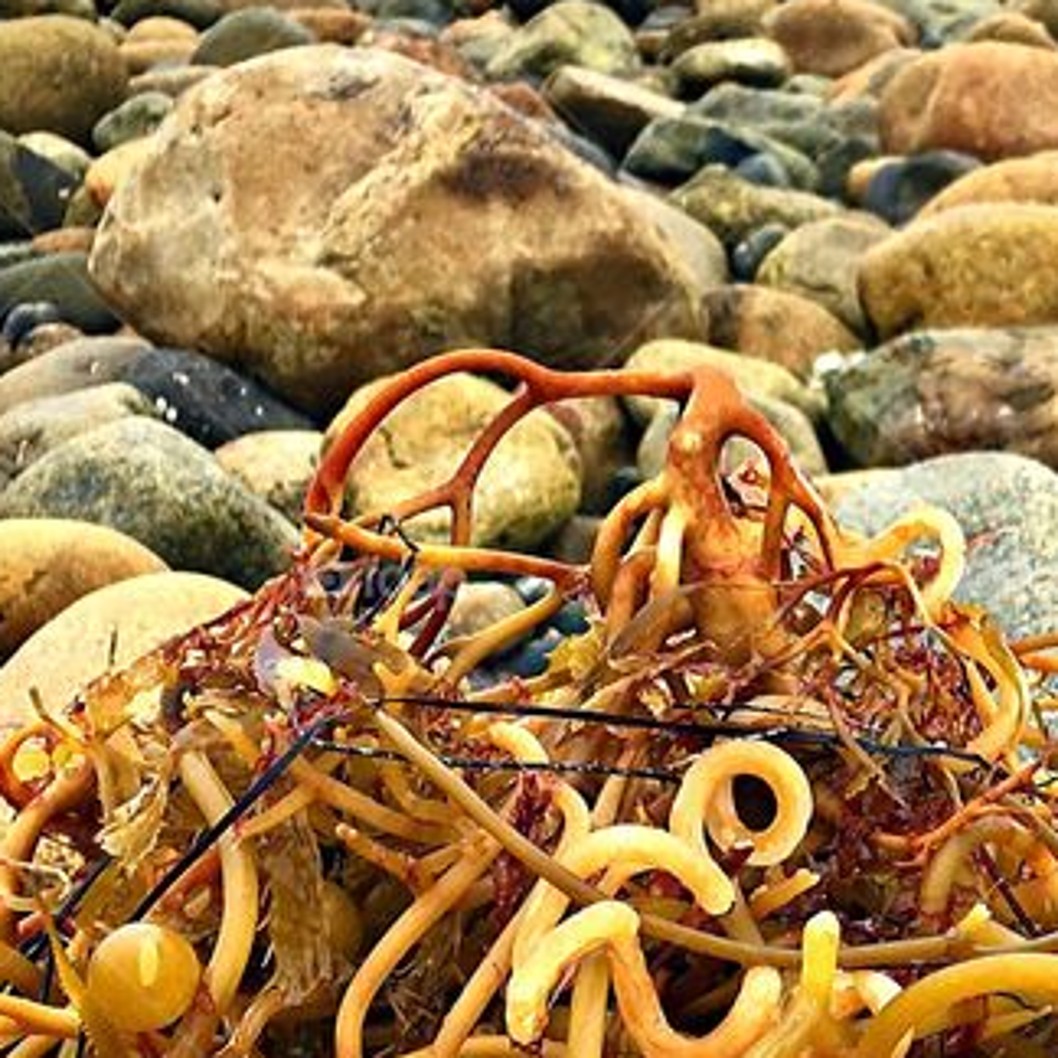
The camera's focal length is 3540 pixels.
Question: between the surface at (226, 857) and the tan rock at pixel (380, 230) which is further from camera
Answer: the tan rock at pixel (380, 230)

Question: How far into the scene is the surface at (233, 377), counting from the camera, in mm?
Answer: 1886 millimeters

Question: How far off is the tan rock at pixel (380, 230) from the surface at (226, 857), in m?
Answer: 1.070 meters

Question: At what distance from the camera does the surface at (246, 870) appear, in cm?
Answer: 86.4 centimeters

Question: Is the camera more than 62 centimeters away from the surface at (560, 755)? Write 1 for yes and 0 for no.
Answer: 1

